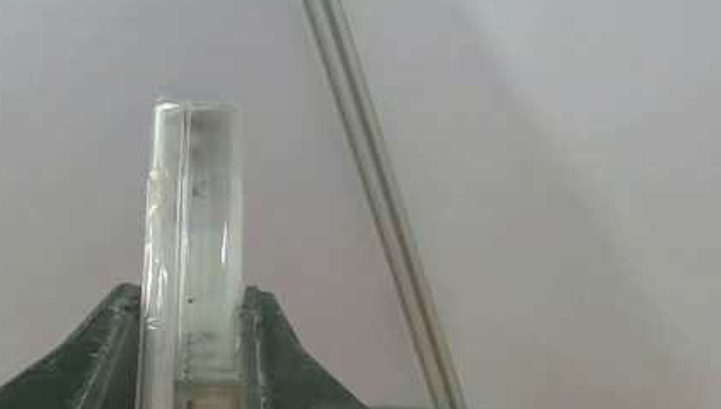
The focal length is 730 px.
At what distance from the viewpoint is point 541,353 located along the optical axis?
2.345ft

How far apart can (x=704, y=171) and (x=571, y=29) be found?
0.12 meters

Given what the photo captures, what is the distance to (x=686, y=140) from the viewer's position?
1.509 feet

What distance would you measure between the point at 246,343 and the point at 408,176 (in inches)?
28.10

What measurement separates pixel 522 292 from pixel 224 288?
0.59 metres

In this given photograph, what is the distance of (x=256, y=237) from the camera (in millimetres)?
826

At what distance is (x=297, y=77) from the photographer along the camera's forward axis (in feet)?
2.66

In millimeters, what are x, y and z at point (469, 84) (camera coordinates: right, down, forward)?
(85, -99, 633)

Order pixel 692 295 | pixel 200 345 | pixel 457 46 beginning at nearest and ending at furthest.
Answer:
pixel 200 345 < pixel 692 295 < pixel 457 46

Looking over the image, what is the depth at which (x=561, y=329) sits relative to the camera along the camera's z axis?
66.2 centimetres

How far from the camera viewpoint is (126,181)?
75.5 centimetres

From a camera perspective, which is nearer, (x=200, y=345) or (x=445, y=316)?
(x=200, y=345)

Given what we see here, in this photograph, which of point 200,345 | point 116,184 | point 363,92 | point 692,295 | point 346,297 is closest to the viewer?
point 200,345

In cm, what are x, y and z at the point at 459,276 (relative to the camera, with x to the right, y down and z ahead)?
(9.9, 7.7, 80.4)

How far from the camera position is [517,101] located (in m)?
0.58

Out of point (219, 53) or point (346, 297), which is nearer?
point (219, 53)

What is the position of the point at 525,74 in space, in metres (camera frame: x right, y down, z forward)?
(0.115, -0.094, 0.564)

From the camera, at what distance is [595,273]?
1.927 ft

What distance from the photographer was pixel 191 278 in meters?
0.13

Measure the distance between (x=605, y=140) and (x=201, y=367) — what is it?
1.441 ft

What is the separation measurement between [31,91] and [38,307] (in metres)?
0.23

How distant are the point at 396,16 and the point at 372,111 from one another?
0.15 metres

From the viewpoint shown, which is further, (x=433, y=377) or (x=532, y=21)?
(x=433, y=377)
